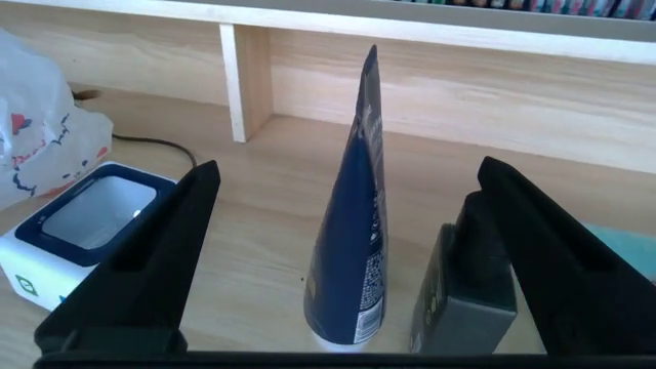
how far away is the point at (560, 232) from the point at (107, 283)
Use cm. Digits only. 11.0
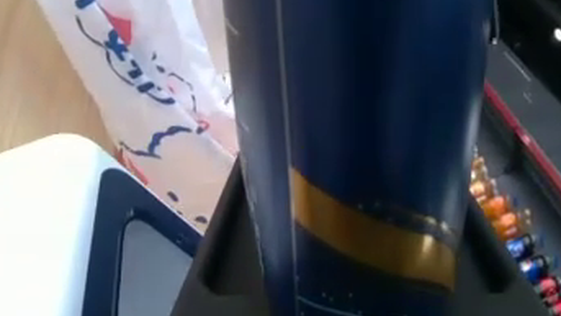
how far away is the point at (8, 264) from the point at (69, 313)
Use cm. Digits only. 1.8
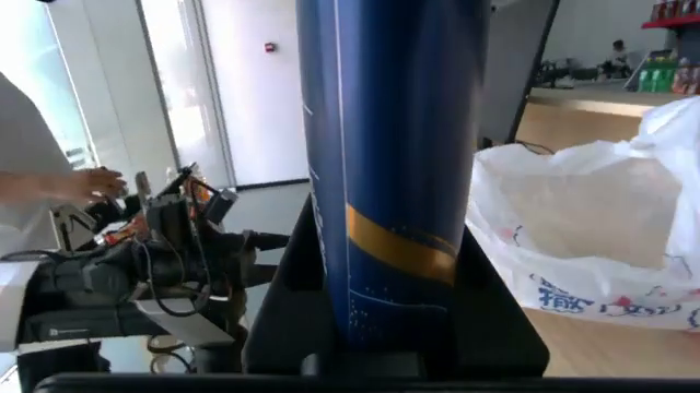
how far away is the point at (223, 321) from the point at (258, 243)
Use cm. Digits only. 11.9
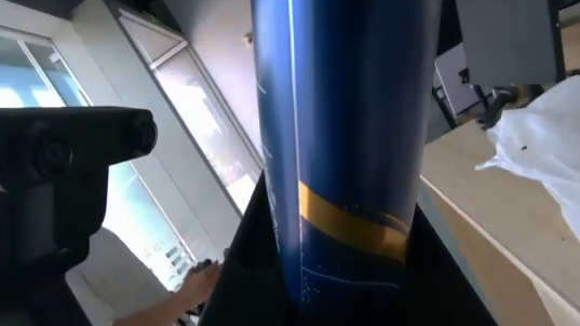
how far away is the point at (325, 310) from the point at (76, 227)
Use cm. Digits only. 18.0
